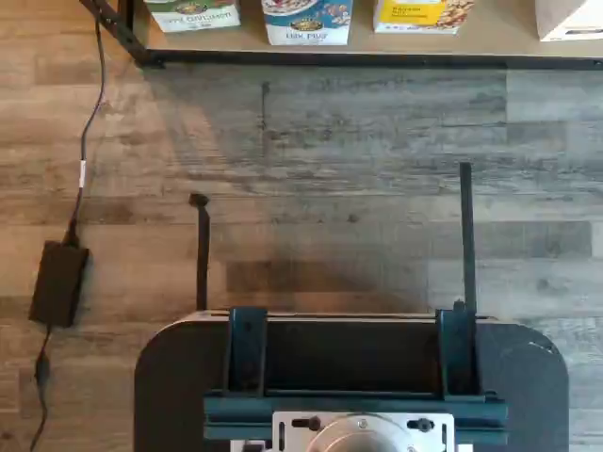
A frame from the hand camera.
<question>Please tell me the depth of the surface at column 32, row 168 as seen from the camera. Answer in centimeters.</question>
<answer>100.4</answer>
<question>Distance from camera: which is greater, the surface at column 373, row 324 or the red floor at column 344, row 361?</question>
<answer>Can't see any red floor</answer>
